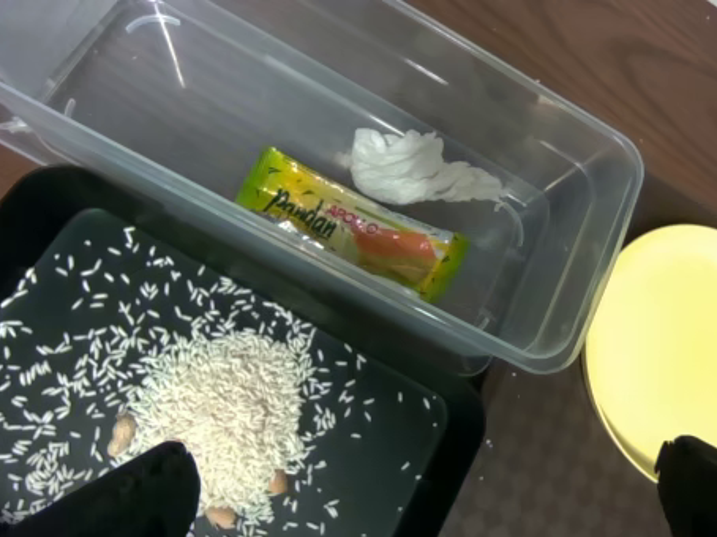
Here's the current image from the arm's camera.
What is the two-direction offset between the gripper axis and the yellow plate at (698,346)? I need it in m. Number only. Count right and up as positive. (0.197, -0.129)
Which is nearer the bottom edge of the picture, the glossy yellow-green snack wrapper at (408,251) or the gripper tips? the gripper tips
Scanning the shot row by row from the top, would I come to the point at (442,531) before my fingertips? no
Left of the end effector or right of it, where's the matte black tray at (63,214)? left
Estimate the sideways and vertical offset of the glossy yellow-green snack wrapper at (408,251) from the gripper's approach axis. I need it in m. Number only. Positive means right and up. (-0.010, -0.047)
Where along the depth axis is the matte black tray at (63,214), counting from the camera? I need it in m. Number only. 0.282
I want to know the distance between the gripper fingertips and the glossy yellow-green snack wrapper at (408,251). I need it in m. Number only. 0.222
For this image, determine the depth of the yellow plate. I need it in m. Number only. 0.366
